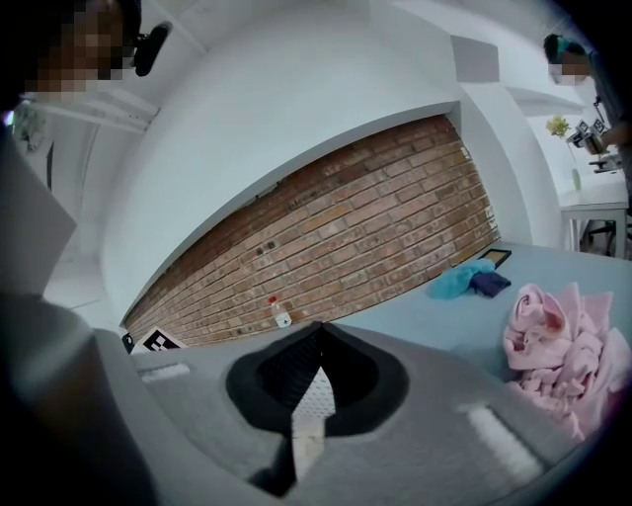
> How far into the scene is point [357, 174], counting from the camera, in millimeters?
about 572mm
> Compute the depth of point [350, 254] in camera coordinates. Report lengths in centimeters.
about 61.4cm
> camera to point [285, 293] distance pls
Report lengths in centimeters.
about 68.3cm
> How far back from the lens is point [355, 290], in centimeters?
about 62.5cm
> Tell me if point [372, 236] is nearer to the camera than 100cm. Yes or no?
yes
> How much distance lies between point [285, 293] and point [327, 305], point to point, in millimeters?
about 204mm
